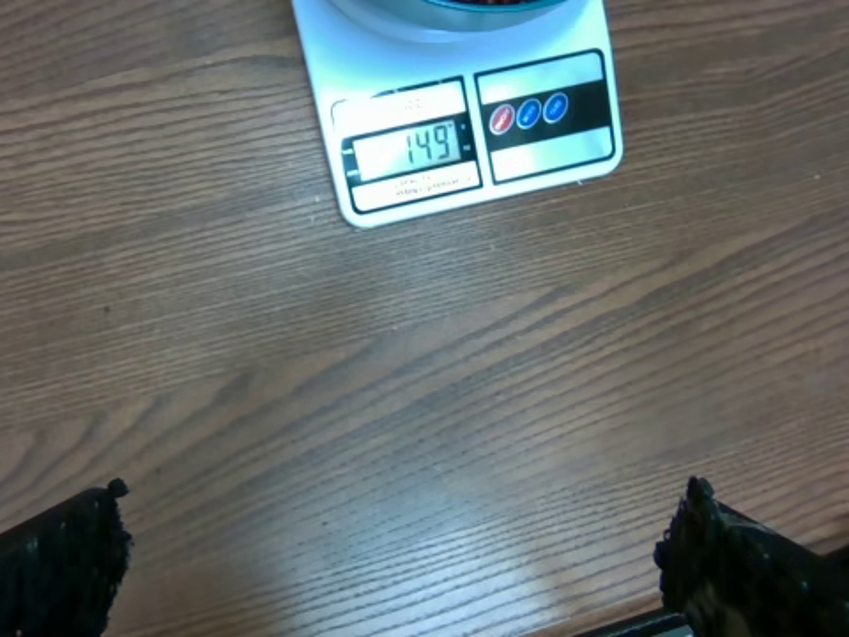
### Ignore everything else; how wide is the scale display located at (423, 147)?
That'd be about 2.1 centimeters.

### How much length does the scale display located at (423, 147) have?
My estimate is 5.1 centimeters.

